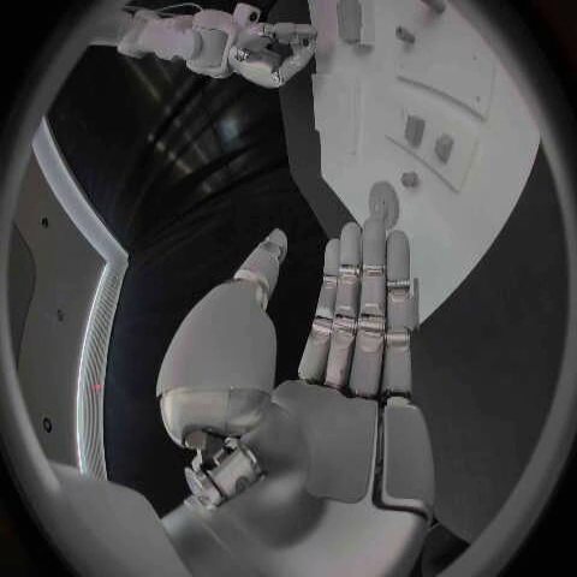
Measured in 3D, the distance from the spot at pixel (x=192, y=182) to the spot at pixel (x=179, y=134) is 355 mm.
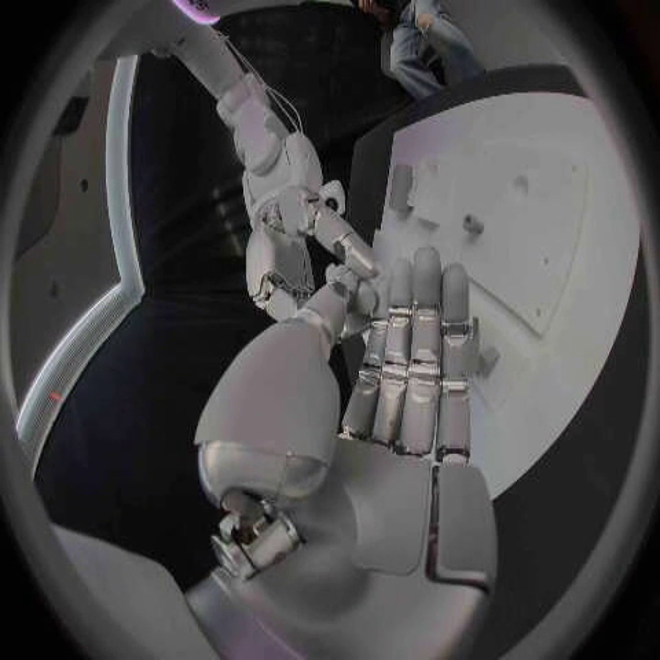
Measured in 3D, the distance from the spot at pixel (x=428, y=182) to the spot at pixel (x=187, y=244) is 1677 mm.
